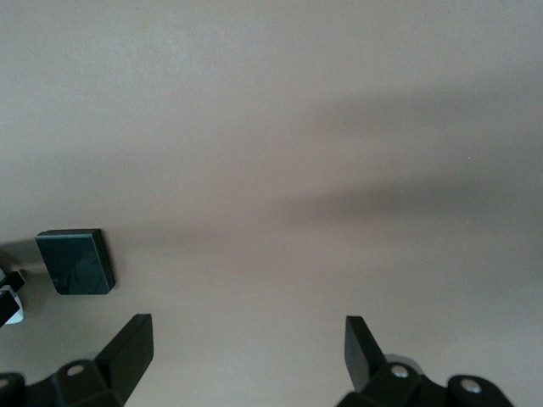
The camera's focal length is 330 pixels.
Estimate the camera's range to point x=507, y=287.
36.9 cm
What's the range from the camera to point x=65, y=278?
39.4 cm
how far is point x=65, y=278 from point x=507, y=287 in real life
51.8 cm
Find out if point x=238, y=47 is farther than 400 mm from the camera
Nope
